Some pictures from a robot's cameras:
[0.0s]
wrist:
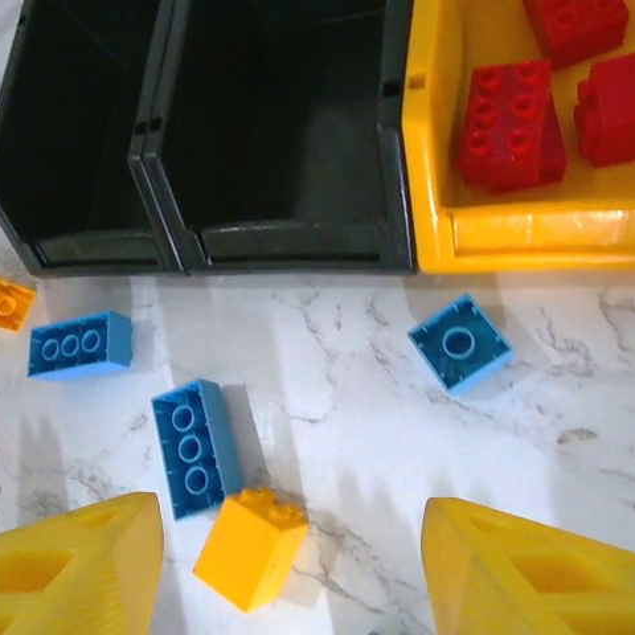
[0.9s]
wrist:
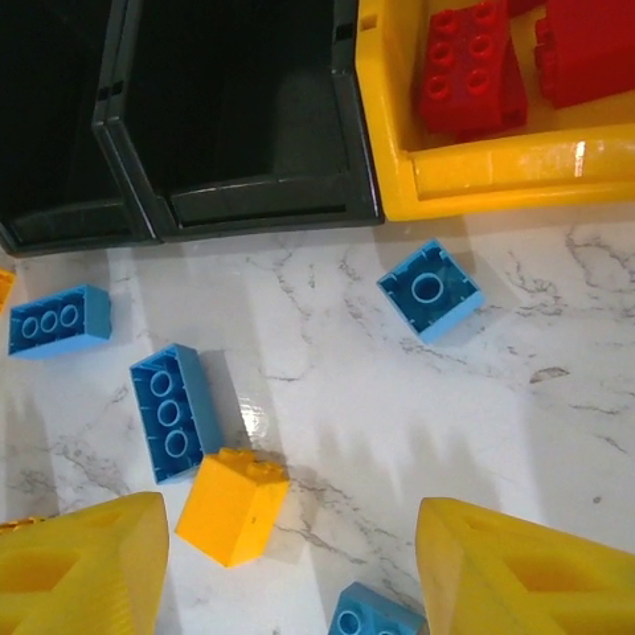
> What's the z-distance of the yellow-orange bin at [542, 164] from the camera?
Around 193 mm.
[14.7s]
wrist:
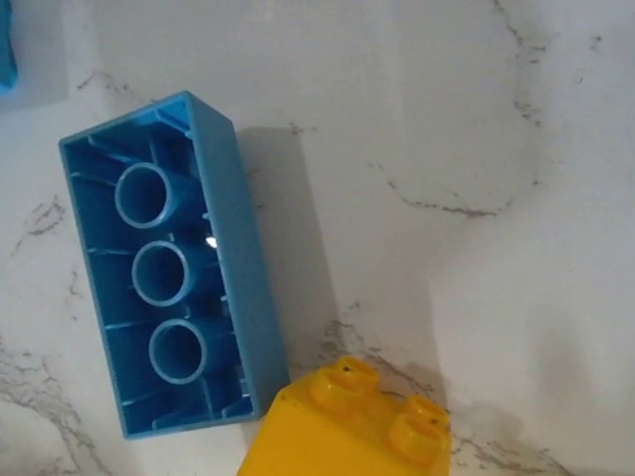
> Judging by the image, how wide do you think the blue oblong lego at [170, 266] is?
Around 36 mm.
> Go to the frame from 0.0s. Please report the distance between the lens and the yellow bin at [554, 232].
Around 197 mm.
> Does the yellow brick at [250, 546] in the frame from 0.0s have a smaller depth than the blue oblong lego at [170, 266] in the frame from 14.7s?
No.
